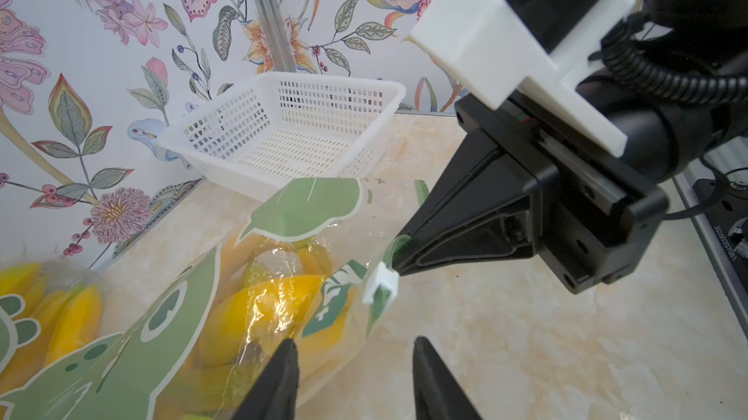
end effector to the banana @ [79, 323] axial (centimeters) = 16.9
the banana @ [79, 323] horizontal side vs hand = left
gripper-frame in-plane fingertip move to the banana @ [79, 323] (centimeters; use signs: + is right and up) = [-31.5, -18.9]
